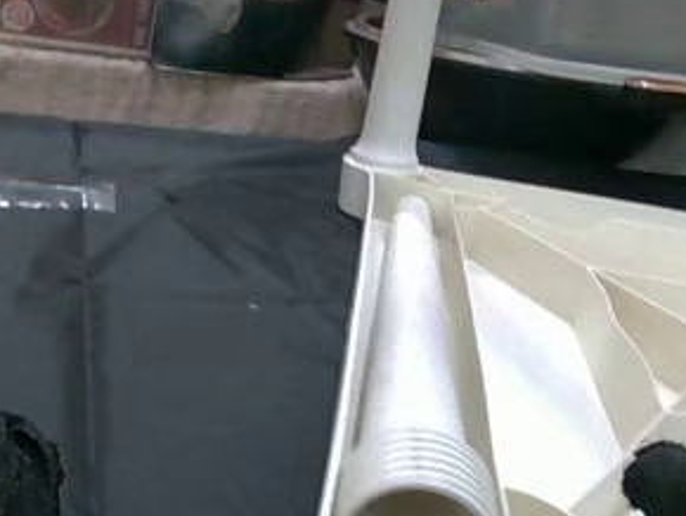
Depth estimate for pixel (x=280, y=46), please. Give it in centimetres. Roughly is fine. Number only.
120
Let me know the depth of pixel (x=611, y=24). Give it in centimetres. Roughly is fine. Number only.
88
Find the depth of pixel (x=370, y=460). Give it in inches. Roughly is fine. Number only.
11
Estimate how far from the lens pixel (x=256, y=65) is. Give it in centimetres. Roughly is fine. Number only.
119
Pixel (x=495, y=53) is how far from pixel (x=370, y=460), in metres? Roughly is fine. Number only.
0.67
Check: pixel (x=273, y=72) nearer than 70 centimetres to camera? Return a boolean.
False
